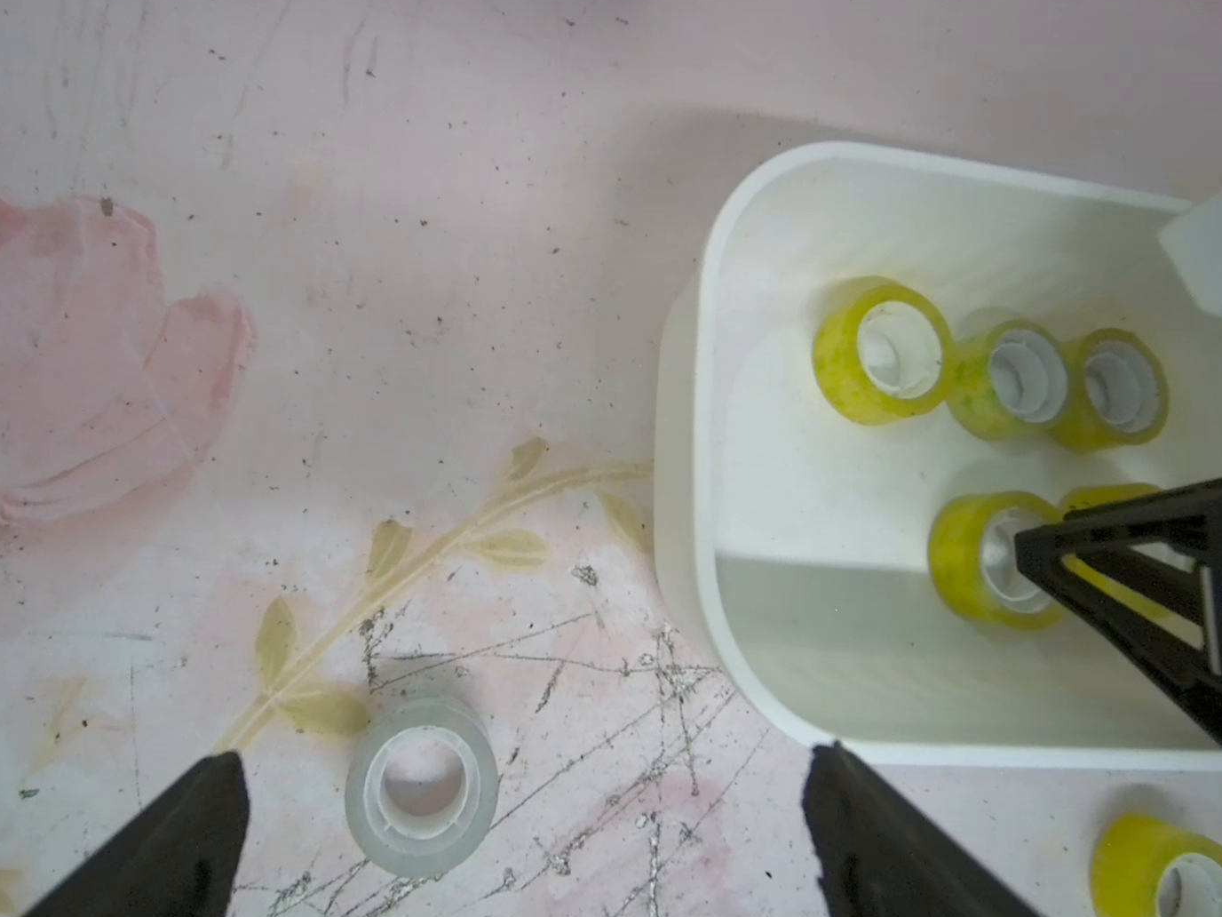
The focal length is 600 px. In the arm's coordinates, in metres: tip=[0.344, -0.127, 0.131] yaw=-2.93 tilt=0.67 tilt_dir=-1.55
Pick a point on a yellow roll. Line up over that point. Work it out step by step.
Yellow roll: pixel (1172, 902)
Where the gripper would land: (477, 673)
Offset right in the picture ≈ 0.268 m
Offset up in the picture ≈ -0.086 m
Picture right, in the arm's axes = (cos(yaw), sin(yaw)) = (cos(-2.93), sin(-2.93)) = (-0.978, -0.210)
Picture up, in the arm's axes = (-sin(yaw), cos(yaw)) = (0.210, -0.978)
Move = offset right × picture right + offset up × picture up = 0.268 × (-0.978, -0.210) + (-0.086) × (0.210, -0.978) = (-0.280, 0.028) m
Target = tip + move = (0.344, -0.127) + (-0.280, 0.028) = (0.064, -0.099) m
Length of the move = √((-0.280)² + 0.028²) = 0.281 m
Lined up before the move (within 0.02 m)? 0.281 ≥ 0.02, so no
